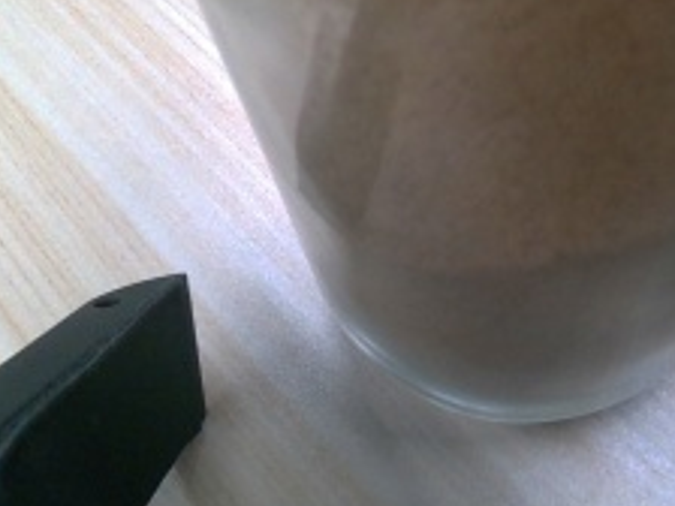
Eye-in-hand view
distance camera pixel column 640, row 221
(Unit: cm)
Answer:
About 6.1 cm
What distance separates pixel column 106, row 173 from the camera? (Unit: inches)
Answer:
About 6.5 in
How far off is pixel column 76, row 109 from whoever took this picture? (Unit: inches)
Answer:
About 6.9 in
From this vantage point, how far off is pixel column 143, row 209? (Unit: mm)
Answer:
About 159 mm
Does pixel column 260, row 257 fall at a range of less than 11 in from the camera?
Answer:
Yes
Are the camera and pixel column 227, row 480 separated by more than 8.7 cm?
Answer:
Yes
